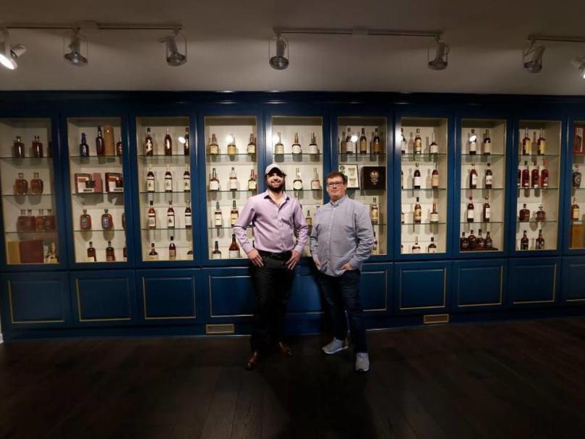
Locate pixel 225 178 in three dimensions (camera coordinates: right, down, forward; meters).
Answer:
(-0.72, -0.45, 3.12)

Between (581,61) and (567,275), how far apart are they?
234 centimetres

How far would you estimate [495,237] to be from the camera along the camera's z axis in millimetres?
3167

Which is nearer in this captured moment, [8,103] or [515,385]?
[515,385]

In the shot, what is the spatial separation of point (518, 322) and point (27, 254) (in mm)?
5294

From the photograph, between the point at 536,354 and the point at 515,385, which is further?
the point at 536,354

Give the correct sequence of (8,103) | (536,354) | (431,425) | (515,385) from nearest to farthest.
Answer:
(431,425) < (515,385) < (536,354) < (8,103)

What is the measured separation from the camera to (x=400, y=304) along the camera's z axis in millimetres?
2993

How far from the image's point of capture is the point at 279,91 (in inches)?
113

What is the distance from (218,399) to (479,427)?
5.50 feet

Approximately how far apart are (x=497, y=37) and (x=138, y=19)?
243 centimetres

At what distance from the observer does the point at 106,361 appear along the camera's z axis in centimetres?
254

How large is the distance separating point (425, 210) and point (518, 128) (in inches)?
51.4

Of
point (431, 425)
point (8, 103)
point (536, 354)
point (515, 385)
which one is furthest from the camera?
point (8, 103)

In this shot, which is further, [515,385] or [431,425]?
[515,385]

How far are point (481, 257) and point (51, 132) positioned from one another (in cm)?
470

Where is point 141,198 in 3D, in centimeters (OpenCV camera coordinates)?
(-158, -22, 300)

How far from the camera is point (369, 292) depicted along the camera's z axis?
117 inches

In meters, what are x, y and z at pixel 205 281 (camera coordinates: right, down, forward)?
(-0.90, 0.64, 2.94)

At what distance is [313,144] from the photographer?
304 centimetres

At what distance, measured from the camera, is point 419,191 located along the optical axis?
10.5ft

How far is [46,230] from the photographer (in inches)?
118

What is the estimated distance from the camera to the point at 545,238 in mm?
3234
